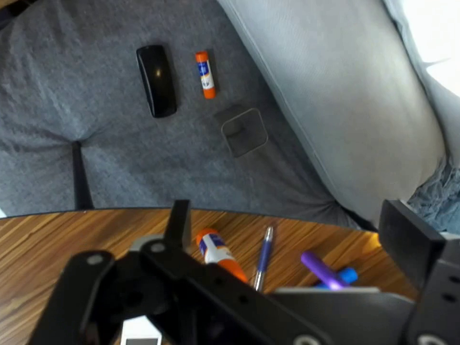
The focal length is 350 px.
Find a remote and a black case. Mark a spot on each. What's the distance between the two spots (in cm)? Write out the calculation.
Remote: at (140, 330), depth ≈ 37.9 cm
Black case: at (156, 81), depth ≈ 76.2 cm
Offset across the image ≈ 37.4 cm
Depth offset = 76.2 - 37.9 = 38.3 cm
Straight-line distance = sqrt(offset across the image^2 + depth offset^2) = sqrt(37.4^2 + 38.3^2) = 53.5 cm
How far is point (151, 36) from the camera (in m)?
0.754
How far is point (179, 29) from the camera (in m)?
0.761
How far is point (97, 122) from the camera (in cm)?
79.0
